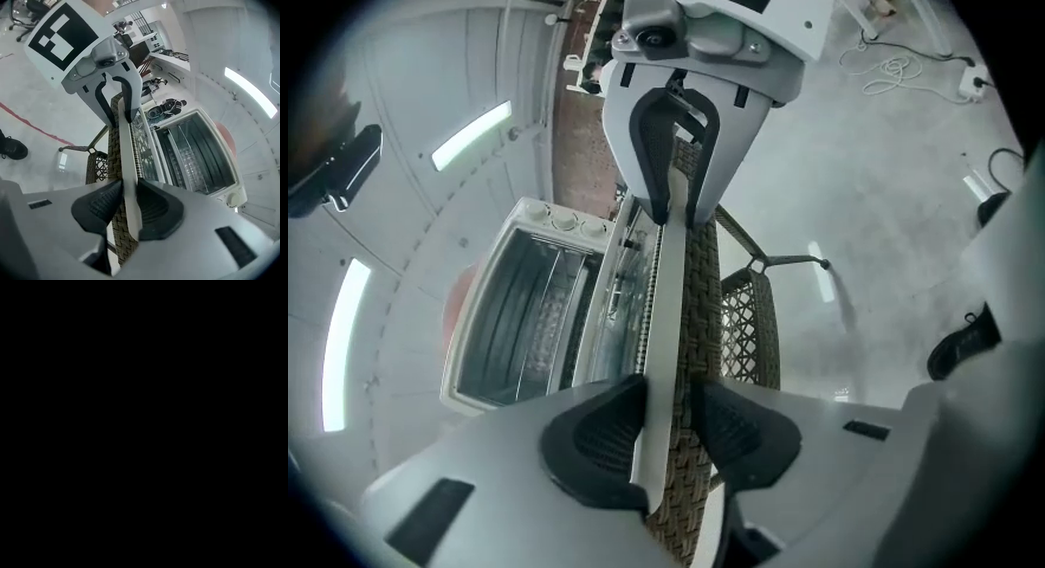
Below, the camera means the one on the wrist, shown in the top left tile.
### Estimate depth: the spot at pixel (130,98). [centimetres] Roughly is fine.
Roughly 14 centimetres from the viewpoint.

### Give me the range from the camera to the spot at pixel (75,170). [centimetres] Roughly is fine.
I'd estimate 57 centimetres.

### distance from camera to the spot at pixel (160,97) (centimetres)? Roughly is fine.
It's roughly 412 centimetres from the lens.

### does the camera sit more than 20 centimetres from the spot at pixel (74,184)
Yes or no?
Yes

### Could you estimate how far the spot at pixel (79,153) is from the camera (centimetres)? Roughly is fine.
It's about 67 centimetres away.

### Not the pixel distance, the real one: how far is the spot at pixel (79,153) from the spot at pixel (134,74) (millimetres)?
Around 835 millimetres, point to point.

